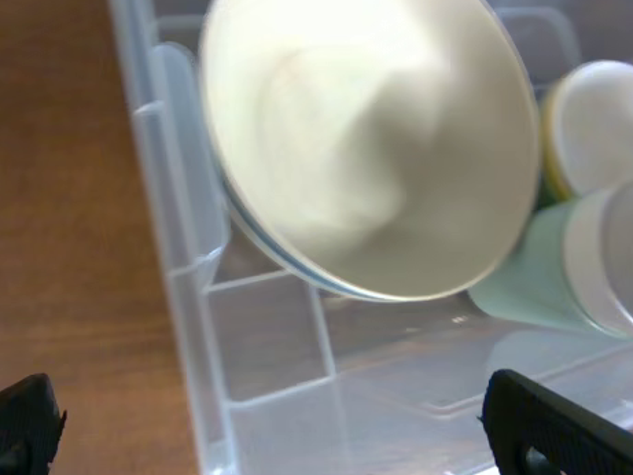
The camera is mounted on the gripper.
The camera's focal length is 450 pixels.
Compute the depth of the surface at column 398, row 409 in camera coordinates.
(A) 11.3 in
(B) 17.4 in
(A) 11.3 in
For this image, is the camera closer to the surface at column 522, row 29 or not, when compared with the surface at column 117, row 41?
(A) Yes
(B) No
(B) No
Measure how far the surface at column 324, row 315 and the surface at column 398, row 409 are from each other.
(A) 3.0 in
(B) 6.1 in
(A) 3.0 in
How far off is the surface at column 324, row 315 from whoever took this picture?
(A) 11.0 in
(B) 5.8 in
(A) 11.0 in
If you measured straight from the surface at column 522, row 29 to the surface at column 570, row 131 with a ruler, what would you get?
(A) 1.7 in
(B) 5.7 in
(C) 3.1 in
(B) 5.7 in
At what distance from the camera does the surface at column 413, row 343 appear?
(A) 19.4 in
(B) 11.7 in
(B) 11.7 in
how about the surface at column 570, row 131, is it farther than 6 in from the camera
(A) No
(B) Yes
(B) Yes
